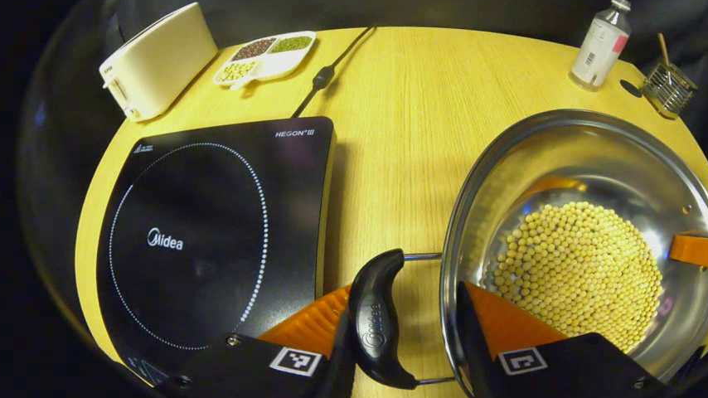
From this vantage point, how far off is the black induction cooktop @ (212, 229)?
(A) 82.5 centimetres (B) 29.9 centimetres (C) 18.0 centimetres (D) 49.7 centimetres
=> (C) 18.0 centimetres
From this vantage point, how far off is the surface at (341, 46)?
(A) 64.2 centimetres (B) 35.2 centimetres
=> (B) 35.2 centimetres
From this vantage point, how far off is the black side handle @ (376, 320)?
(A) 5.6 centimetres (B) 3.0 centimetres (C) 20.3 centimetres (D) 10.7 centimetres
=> (D) 10.7 centimetres
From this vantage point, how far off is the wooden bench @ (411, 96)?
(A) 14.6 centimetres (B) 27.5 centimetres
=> (B) 27.5 centimetres
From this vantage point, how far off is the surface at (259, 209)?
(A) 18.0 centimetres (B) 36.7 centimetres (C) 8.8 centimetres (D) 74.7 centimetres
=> (A) 18.0 centimetres
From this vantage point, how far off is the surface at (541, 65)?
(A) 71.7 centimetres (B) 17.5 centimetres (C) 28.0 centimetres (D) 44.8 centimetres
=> (C) 28.0 centimetres
